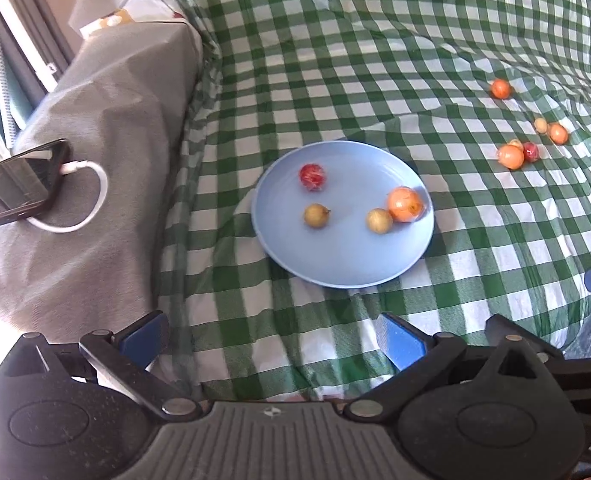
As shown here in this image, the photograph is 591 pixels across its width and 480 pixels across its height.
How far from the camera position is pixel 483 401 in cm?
5.6

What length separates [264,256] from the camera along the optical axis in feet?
1.101

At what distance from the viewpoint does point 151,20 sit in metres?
0.418

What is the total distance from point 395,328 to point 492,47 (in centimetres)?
74.0

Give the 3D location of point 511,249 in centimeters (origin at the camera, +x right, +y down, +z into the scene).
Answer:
(26.0, 1.2, 31.9)

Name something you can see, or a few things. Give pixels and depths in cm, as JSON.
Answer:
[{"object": "grey covered armrest", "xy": [103, 130], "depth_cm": 26.4}, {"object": "red fruit", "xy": [312, 176], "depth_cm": 36.2}, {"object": "light blue plate", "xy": [339, 260], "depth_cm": 32.8}, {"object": "larger orange fruit", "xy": [404, 204], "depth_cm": 32.6}, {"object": "black phone", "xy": [10, 193], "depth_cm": 19.3}]

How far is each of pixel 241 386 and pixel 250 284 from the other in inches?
4.10

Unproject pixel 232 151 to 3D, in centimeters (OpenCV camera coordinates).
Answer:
(-8.7, -12.4, 42.9)

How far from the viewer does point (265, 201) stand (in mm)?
354

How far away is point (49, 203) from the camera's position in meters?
0.194

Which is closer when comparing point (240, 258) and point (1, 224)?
point (1, 224)

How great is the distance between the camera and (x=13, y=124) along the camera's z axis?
1.492ft

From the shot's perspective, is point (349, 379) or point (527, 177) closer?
point (349, 379)

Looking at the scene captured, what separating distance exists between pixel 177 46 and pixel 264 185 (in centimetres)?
26.4

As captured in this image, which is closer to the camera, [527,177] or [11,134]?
[527,177]

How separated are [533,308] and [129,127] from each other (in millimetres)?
492

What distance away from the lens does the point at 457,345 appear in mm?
88

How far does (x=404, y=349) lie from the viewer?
112 millimetres
